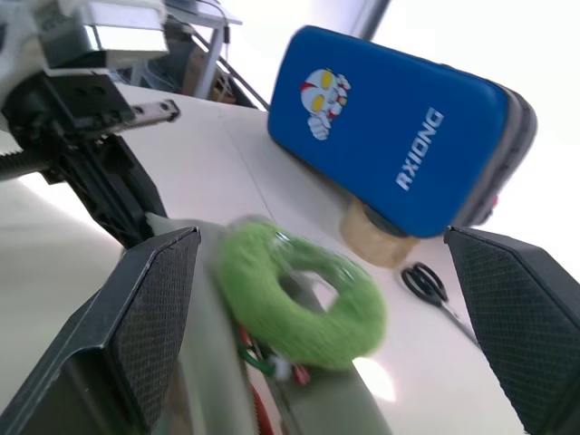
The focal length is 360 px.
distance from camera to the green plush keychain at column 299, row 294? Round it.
Approx. 17 centimeters
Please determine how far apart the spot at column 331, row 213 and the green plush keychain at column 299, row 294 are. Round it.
Approx. 37 centimeters
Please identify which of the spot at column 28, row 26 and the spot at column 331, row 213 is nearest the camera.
The spot at column 28, row 26
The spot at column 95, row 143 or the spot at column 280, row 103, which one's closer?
The spot at column 95, row 143
